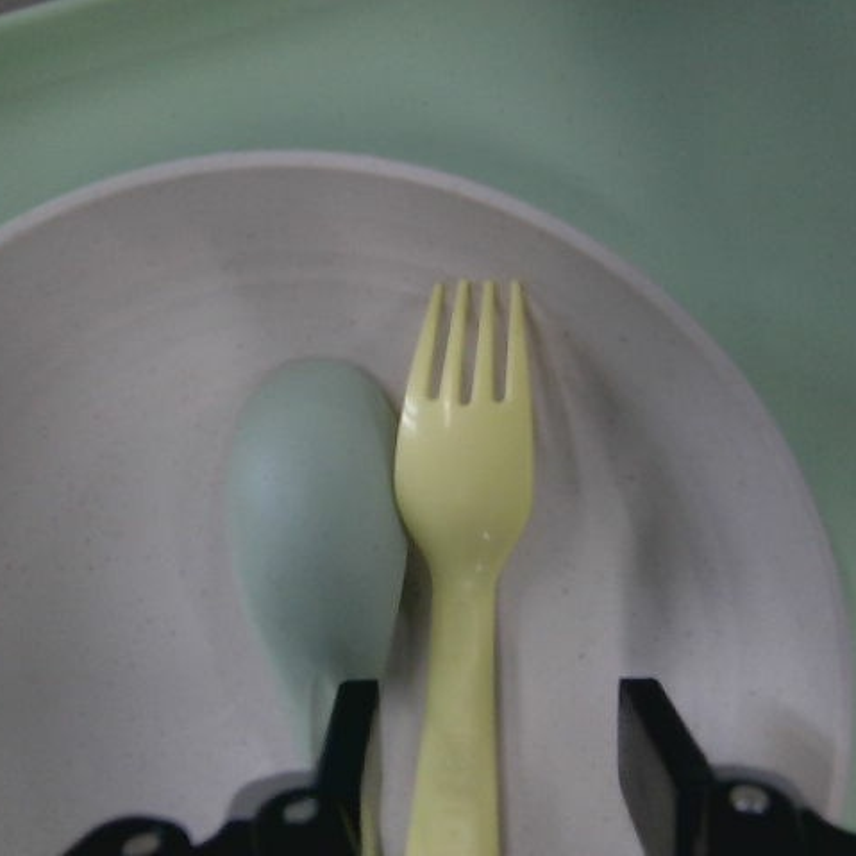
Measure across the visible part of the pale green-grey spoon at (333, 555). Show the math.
True span: about 3.4 cm
Endpoints: (233, 564), (405, 549)
Span in the image = sqrt((405 - 233)^2 + (564 - 549)^2) = 173 px
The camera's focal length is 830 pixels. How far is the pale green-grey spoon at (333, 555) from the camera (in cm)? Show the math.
Depth = focal length * true span / span in the image = 830 * 3.4 / 173 = 16.3 cm
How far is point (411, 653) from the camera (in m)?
0.173
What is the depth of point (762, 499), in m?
0.169
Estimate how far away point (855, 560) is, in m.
0.176
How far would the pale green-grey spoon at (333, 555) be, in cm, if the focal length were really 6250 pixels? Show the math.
Depth = focal length * true span / span in the image = 6250 * 3.4 / 173 = 122.8 cm
